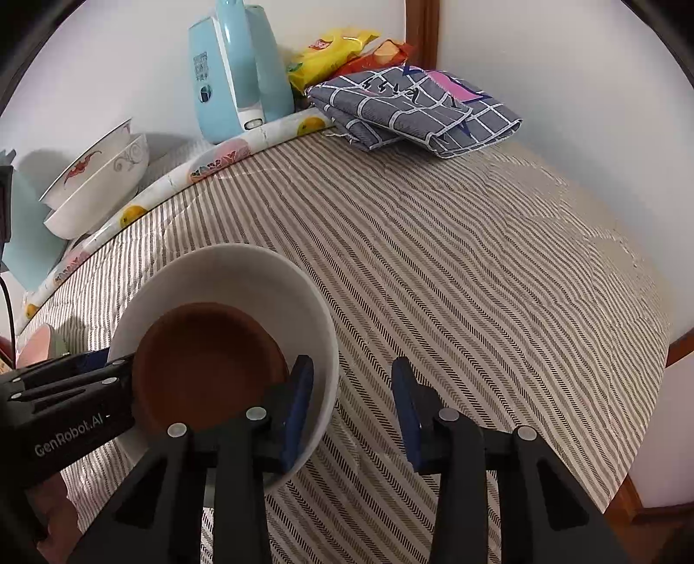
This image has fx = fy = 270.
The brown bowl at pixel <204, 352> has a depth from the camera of 11 centimetres.
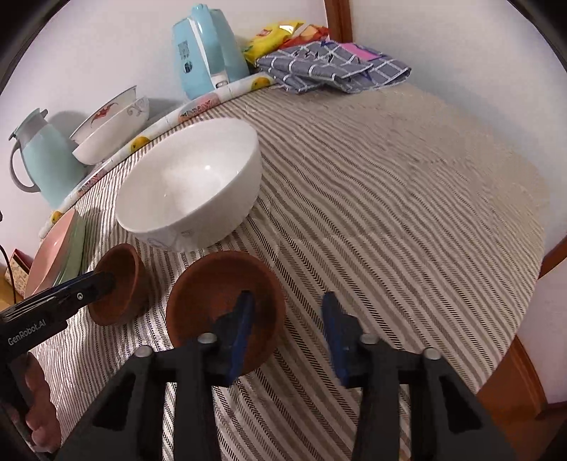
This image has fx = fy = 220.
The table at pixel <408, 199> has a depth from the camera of 16 centimetres.
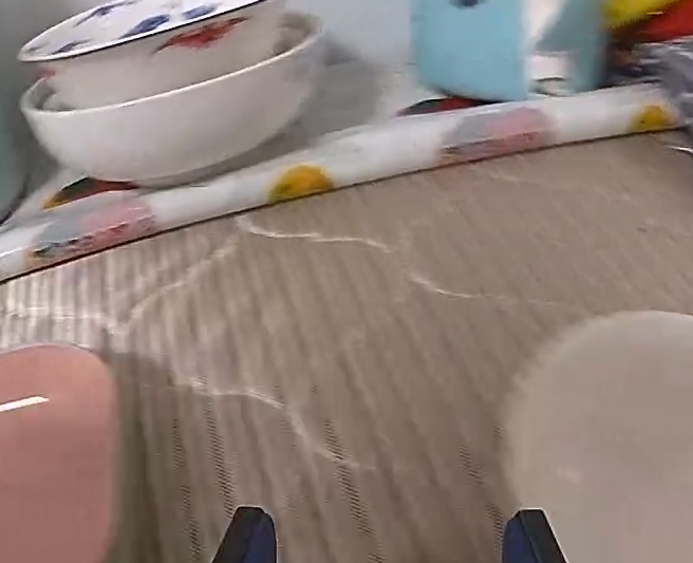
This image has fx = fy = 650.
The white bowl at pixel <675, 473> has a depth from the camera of 20 centimetres.
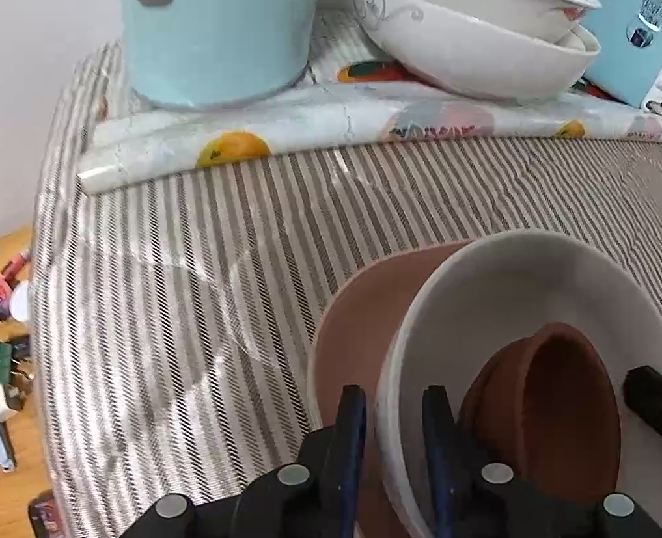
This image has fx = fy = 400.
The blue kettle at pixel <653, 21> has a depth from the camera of 24 centimetres.
